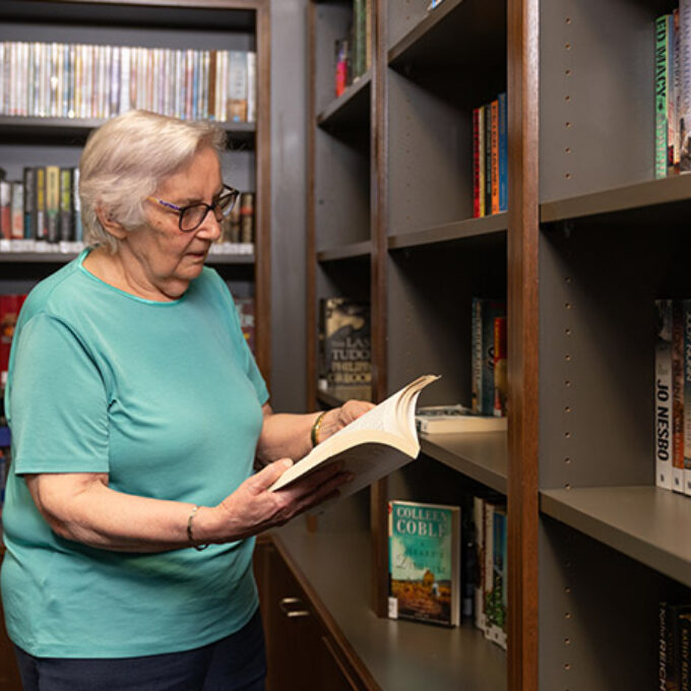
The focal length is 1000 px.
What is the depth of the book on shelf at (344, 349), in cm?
262.3
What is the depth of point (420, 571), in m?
1.994
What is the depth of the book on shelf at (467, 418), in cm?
188.3
